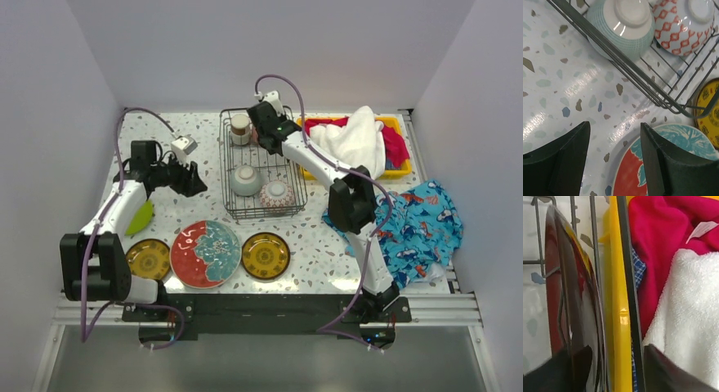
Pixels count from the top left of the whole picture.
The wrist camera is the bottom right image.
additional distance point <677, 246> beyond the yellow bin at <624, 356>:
0.04 metres
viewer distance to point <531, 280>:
0.26 metres
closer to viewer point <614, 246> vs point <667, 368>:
Point <667, 368>
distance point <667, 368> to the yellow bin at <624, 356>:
0.13 metres
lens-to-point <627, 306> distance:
0.23 metres
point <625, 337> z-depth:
0.23 metres
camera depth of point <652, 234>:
0.26 metres
